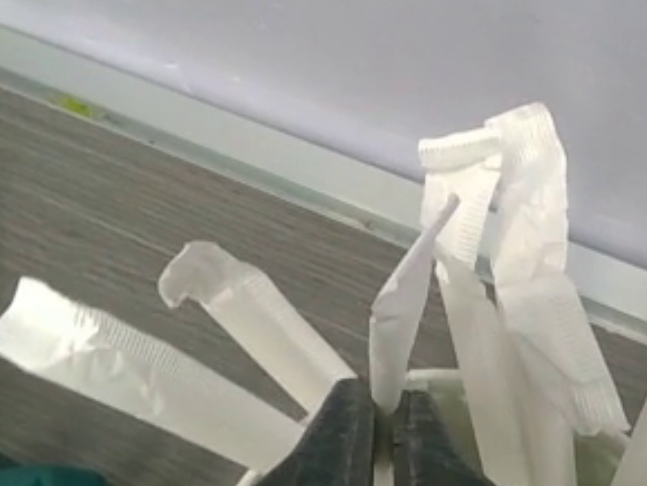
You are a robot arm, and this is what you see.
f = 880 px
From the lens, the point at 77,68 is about 44.8 cm away.
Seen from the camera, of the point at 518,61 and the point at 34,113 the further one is the point at 34,113.
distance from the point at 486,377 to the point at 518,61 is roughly 16.1 cm
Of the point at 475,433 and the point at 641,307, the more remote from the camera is the point at 641,307.
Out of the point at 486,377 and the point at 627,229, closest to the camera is the point at 486,377.
